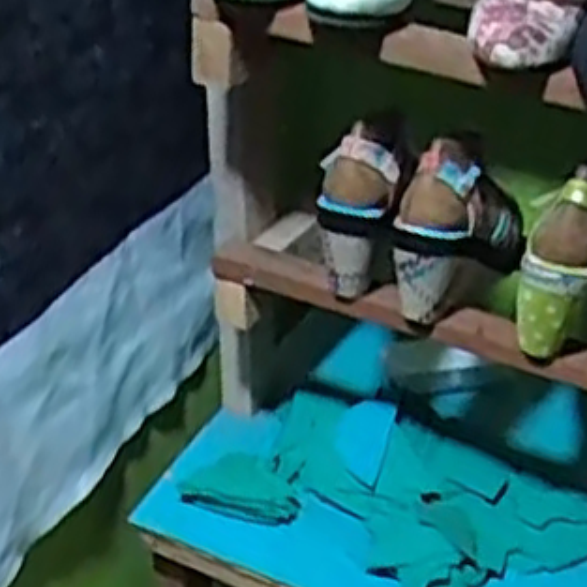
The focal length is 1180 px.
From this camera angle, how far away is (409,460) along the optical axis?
4.004 ft

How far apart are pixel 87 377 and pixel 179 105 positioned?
276mm

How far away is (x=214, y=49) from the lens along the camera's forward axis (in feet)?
3.249

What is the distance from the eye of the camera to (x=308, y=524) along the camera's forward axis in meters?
1.184

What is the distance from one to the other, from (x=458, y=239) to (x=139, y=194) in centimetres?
31.4

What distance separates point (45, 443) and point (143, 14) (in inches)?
15.75

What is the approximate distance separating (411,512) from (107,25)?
1.792 feet

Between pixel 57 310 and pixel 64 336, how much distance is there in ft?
0.099

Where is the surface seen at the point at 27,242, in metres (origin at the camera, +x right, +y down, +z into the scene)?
(-0.220, -0.041, 0.984)

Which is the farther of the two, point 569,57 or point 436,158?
point 436,158

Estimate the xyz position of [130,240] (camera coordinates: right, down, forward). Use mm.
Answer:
(-156, -50, 1138)

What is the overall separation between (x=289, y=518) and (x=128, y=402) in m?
0.210

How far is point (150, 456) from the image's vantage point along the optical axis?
52.84 inches

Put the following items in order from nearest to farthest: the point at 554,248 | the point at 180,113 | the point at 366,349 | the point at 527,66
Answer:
the point at 527,66 → the point at 554,248 → the point at 180,113 → the point at 366,349

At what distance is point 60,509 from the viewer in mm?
1141

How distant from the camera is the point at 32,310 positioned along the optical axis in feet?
3.343

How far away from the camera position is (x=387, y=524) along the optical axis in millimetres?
1168

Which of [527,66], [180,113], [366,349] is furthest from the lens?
[366,349]

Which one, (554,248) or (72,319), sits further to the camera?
(72,319)

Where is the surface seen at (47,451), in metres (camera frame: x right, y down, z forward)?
(-0.231, 0.149, 1.109)

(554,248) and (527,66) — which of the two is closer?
(527,66)

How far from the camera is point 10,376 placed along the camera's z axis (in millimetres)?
1013

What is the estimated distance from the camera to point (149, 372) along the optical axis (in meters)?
1.246
